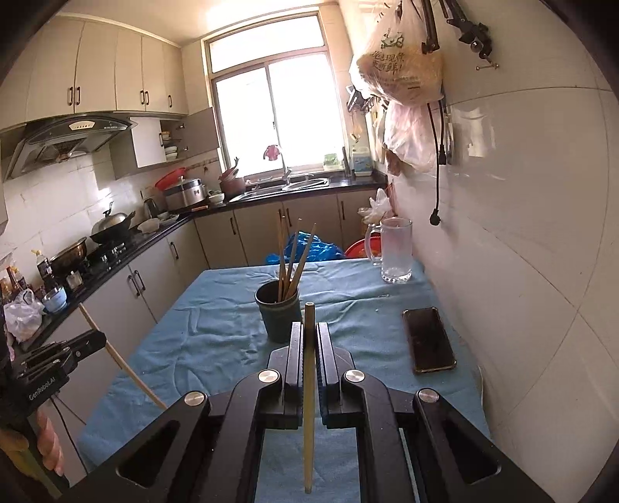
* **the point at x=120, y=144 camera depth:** 1.20 metres
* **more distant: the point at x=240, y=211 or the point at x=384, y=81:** the point at x=240, y=211
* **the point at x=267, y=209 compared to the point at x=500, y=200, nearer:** the point at x=500, y=200
